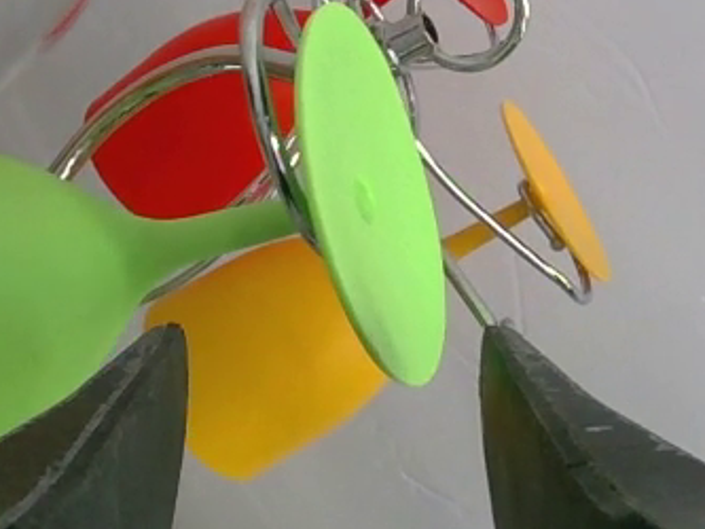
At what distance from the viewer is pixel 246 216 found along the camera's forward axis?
0.192 metres

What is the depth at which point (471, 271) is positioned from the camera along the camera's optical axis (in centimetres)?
54.0

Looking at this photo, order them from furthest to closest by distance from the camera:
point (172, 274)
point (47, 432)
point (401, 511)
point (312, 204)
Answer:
point (401, 511), point (172, 274), point (312, 204), point (47, 432)

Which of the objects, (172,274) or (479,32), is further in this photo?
(479,32)

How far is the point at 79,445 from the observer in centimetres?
9.6

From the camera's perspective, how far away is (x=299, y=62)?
0.150m

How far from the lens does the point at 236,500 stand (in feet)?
2.046

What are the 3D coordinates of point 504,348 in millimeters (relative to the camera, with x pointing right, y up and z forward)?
(23, -12, 137)

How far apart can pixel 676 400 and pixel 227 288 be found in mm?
291

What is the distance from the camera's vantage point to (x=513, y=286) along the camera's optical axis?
0.534 meters

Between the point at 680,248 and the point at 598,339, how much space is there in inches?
2.73

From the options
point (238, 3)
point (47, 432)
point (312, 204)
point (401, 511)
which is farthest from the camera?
point (401, 511)

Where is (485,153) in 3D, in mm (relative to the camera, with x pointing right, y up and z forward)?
(76, 64, 523)

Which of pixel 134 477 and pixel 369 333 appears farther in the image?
pixel 369 333

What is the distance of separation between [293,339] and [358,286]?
192 mm

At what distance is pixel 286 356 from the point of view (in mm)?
340

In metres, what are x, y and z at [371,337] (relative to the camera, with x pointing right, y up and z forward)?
(0.003, -0.012, 0.150)

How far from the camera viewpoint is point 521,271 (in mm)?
531

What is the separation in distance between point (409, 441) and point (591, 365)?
0.410 feet

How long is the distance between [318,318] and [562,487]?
0.243m

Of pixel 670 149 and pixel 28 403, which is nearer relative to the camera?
pixel 28 403

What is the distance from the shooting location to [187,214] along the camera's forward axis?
1.218 ft

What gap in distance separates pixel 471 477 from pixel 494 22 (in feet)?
1.046
